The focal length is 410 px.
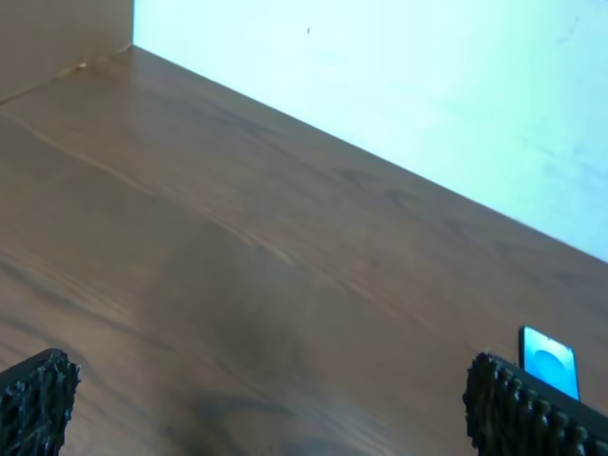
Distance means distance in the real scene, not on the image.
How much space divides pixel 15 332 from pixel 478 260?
0.635 m

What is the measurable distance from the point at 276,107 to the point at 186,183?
0.974 ft

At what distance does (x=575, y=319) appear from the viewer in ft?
2.125

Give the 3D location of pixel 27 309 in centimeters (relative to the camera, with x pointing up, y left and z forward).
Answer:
(-8.4, 28.5, 40.0)

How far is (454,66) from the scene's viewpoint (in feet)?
2.196

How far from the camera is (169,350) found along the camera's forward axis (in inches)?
16.52

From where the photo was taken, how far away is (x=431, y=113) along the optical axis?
0.723m

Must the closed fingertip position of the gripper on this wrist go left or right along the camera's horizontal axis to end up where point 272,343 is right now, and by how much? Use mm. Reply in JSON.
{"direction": "left", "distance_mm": 28}

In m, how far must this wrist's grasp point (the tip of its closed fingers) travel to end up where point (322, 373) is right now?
0.385

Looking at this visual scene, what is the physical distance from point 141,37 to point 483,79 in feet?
2.116

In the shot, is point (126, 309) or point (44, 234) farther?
point (44, 234)

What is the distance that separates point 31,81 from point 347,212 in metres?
0.552

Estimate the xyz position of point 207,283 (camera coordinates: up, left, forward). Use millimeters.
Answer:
(-66, 118, 490)

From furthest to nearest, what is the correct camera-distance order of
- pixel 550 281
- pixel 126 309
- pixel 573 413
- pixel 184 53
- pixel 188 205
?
pixel 184 53
pixel 550 281
pixel 188 205
pixel 126 309
pixel 573 413

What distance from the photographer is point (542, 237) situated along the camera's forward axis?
2.548 feet

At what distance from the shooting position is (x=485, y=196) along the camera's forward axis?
782 mm

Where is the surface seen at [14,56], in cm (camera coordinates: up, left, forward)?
(25.9, 43.6, 58.3)

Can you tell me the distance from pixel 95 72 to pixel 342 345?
2.098 feet

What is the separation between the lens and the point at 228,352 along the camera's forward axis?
439 mm

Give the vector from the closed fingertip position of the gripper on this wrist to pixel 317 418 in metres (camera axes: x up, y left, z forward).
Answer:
(-0.161, -0.021, 0.326)

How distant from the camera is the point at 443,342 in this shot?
54.0 cm

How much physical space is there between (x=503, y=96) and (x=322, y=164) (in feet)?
1.000

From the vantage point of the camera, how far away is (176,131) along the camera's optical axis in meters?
0.675

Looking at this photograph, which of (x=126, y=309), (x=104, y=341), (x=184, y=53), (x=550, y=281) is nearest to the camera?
(x=104, y=341)

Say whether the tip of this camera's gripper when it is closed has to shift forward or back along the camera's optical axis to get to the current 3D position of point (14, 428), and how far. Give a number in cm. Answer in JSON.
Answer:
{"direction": "back", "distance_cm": 2.2}

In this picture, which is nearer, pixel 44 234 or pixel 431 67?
pixel 44 234

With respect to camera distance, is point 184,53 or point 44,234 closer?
point 44,234
